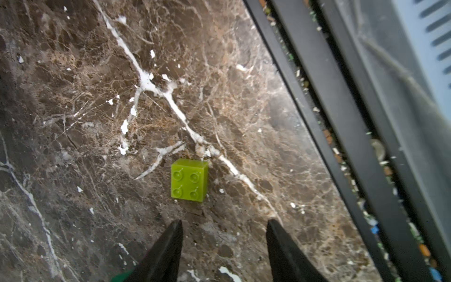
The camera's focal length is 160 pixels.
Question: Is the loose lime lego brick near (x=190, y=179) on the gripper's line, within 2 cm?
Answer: no

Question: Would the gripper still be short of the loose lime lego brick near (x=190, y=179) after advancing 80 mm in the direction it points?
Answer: no

